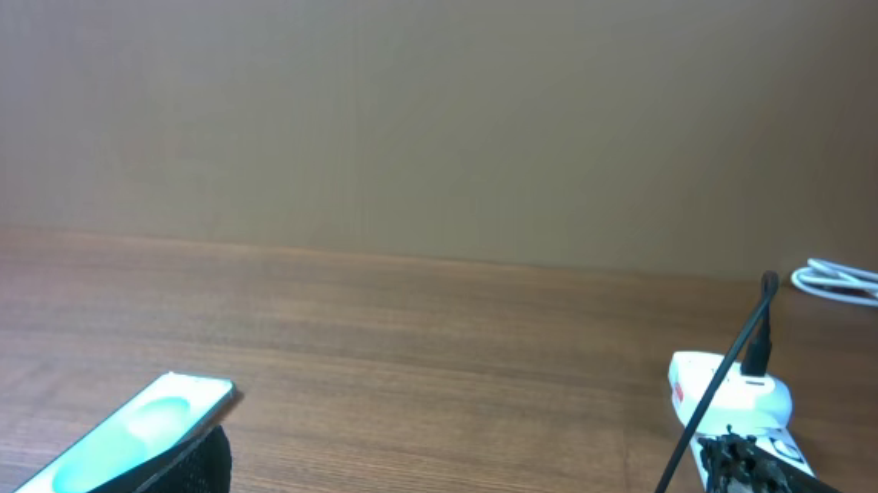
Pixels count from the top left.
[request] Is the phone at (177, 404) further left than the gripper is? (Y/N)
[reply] Y
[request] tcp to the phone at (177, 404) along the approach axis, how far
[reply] Around 223 mm forward.
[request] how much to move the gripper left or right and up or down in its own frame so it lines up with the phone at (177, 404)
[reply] Shift 221 mm left and 171 mm down.
